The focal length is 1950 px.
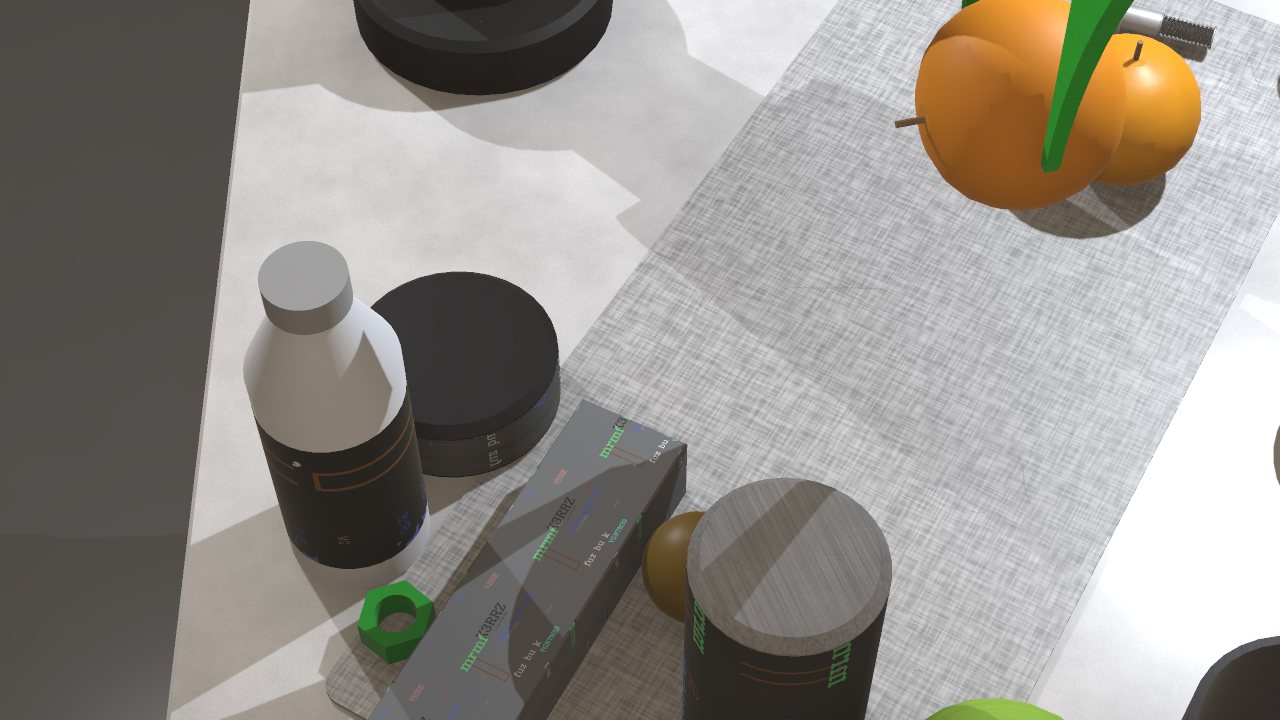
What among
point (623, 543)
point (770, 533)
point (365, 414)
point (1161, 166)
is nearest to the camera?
point (770, 533)

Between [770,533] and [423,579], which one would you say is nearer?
[770,533]

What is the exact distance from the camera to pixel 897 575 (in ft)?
2.489

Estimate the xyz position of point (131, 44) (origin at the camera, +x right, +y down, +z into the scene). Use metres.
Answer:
(-0.572, -0.355, 2.190)

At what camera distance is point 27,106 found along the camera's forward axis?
6.997 ft

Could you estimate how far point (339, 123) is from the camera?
907 mm

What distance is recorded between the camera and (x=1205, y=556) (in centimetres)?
76.5

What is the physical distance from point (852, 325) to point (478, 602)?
8.61 inches

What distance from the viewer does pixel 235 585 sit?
759 mm

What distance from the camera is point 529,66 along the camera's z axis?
2.967 ft

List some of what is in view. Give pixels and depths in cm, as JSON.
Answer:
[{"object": "bottle", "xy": [335, 422], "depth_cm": 66.8}]

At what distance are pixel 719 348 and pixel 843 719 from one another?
0.213m

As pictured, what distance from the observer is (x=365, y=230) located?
86.8cm

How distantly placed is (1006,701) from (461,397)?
245 mm

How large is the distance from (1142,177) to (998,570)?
0.203 m

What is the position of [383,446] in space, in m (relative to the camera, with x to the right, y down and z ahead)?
(-0.091, 0.031, 0.693)

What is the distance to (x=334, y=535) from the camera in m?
0.725

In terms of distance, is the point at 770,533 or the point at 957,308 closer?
the point at 770,533
